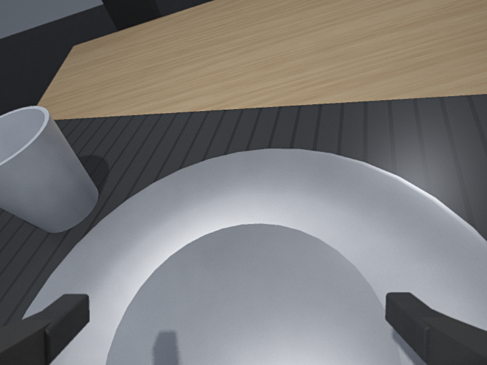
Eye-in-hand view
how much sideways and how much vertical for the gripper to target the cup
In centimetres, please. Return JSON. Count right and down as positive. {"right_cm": -13.2, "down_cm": -4.5}
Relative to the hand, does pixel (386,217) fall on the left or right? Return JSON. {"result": "right"}
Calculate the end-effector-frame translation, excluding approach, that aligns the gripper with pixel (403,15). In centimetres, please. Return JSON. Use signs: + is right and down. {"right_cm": 18.2, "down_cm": -21.3}
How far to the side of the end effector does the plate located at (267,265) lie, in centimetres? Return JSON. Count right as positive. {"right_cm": 1.7}
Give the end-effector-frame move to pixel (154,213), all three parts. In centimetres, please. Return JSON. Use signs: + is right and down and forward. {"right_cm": -5.9, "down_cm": -1.6, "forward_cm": 10.8}
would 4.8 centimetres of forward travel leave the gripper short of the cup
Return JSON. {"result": true}
